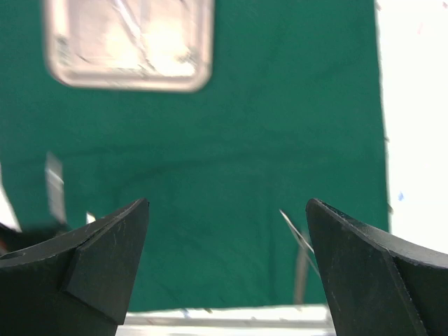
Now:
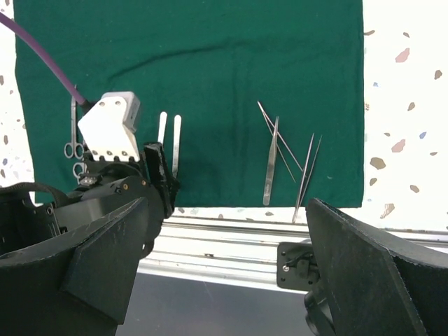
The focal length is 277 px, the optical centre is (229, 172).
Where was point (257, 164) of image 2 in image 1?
[286, 272]
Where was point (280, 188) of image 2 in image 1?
[310, 293]
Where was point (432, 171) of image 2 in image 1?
out of view
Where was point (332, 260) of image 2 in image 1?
on the gripper
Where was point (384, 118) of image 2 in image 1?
[410, 225]
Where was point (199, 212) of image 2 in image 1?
[229, 316]
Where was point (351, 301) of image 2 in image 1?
on the gripper
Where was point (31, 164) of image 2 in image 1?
hidden
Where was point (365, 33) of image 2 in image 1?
[387, 144]
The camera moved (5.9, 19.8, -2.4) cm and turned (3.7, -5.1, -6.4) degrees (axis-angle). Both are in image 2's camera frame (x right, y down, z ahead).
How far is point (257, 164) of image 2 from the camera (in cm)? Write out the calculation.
Same point in image 1: (286, 272)
Lens distortion: small
Without the rotation = (286, 272) rotated by (-3.7, 5.1, 6.4) degrees = (301, 303)
Shift in y = 303 - 164 = 139 px
Pixels from centre = 303 - 172 = 131 px
Depth = (focal length * move down - pixels from centre * move ahead) / shift = (277 * 19.8 - 131 * (-2.4)) / 139 = (5484.6 - (-314.4)) / 139 = 5799 / 139 = 41.7 cm
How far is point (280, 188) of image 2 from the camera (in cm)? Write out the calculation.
Same point in image 1: (310, 293)
Lens distortion: small
Without the rotation = (310, 293) rotated by (-3.7, 5.1, 6.4) degrees = (325, 329)
Shift in y = 329 - 188 = 141 px
Pixels from centre = 329 - 172 = 157 px
Depth = (focal length * move down - pixels from centre * move ahead) / shift = (277 * 19.8 - 157 * (-2.4)) / 141 = (5484.6 - (-376.8)) / 141 = 5861.4 / 141 = 41.6 cm
